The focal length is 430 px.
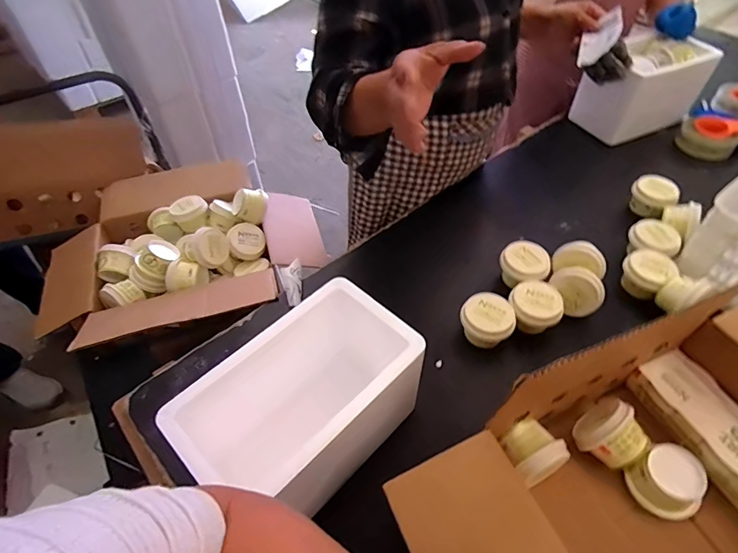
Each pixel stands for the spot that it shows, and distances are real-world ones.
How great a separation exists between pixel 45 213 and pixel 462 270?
1105mm

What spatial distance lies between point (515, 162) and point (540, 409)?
27.47 inches

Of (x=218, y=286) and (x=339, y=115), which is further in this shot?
(x=218, y=286)

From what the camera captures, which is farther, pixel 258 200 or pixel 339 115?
pixel 258 200

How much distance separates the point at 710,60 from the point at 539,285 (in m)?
0.80

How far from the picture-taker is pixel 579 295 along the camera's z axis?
0.73 metres

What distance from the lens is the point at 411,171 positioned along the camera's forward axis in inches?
35.97

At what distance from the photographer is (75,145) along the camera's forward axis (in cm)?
105.3

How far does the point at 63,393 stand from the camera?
159.8cm

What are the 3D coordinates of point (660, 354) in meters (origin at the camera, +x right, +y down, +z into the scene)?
(0.418, 0.112, 0.620)

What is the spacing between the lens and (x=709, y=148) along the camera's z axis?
1.06 metres

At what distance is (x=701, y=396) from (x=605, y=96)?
2.448 ft

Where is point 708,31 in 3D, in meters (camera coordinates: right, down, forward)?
(1.274, -0.918, 1.617)

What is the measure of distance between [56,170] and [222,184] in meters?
0.40

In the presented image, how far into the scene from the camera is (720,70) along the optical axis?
141.6 centimetres

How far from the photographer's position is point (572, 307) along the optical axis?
29.18 inches

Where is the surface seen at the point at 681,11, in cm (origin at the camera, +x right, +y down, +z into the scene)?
(74.7, -63.3, 103.1)

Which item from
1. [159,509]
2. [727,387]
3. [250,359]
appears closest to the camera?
[159,509]

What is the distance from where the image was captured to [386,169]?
904 millimetres

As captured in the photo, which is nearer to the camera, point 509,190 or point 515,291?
point 515,291

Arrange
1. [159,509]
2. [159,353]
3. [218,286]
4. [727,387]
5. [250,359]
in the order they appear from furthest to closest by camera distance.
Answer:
[159,353] → [218,286] → [727,387] → [250,359] → [159,509]

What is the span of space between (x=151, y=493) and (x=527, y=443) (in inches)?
16.88

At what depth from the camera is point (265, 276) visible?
0.85m
